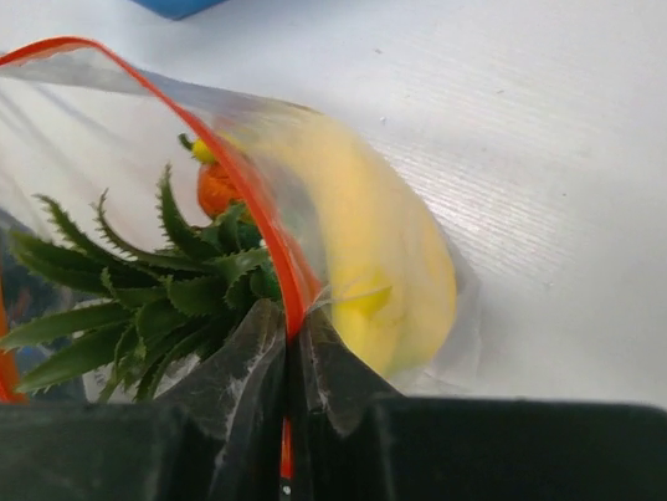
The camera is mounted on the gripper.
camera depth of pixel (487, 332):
399 mm.
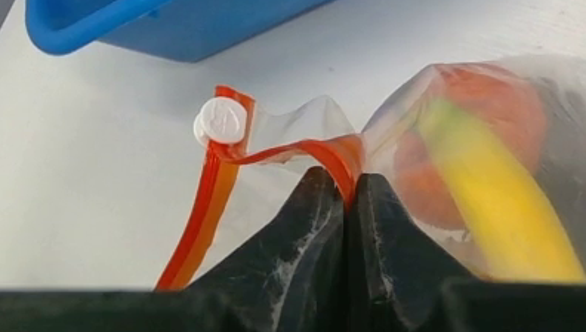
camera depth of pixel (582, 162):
355 mm.
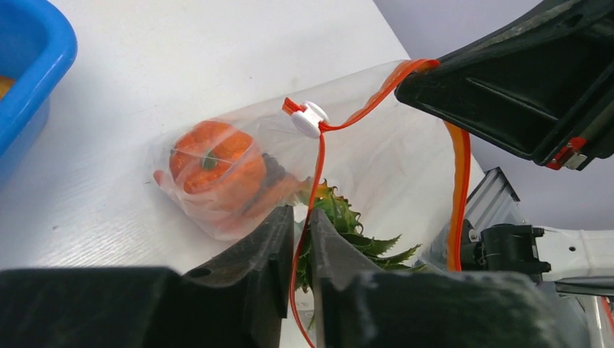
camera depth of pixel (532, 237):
417 mm.
